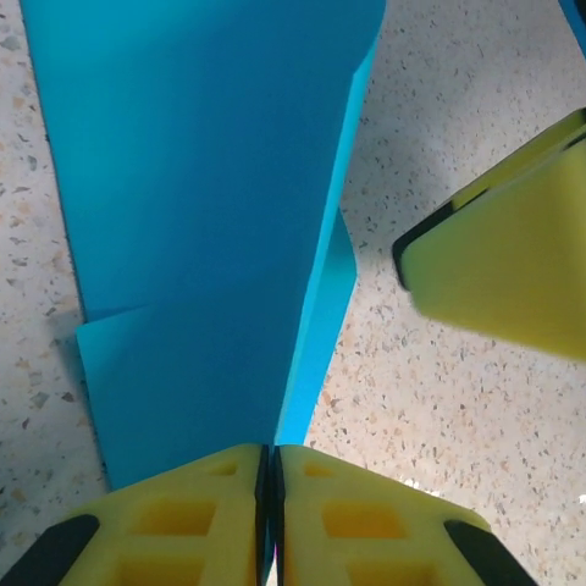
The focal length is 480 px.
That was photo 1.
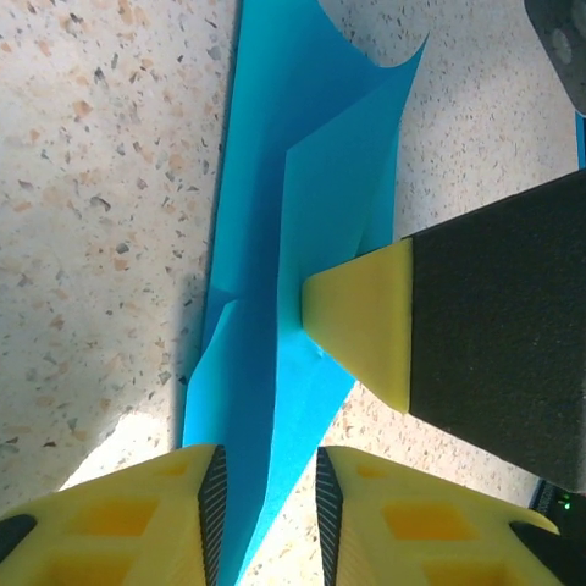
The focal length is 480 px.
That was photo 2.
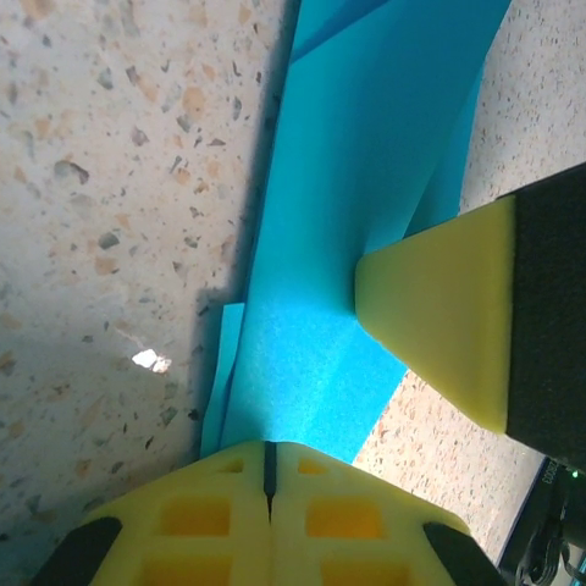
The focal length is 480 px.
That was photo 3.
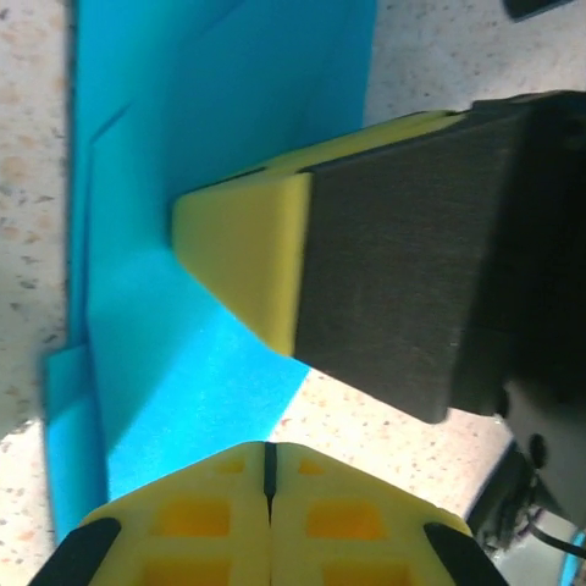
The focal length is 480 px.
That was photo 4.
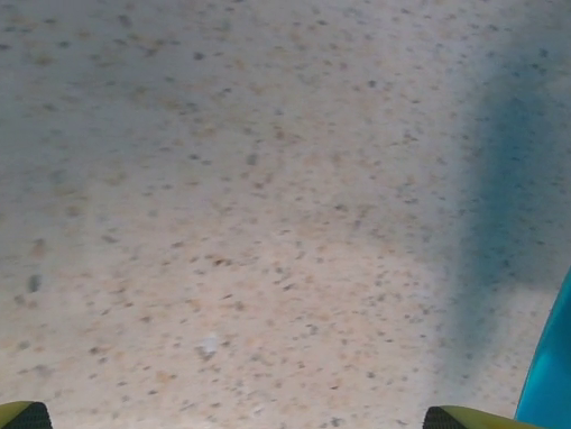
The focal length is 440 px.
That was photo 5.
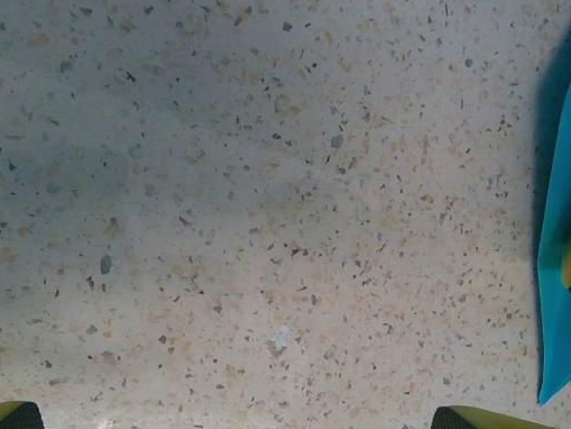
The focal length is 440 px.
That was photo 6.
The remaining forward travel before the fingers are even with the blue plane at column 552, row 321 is 9.6 centimetres.
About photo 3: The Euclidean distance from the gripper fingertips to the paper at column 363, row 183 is 6.2 centimetres.
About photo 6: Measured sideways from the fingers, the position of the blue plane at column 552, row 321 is 14.2 centimetres right.
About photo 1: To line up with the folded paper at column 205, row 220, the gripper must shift left.
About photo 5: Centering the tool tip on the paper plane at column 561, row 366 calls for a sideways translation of 12.5 centimetres right.
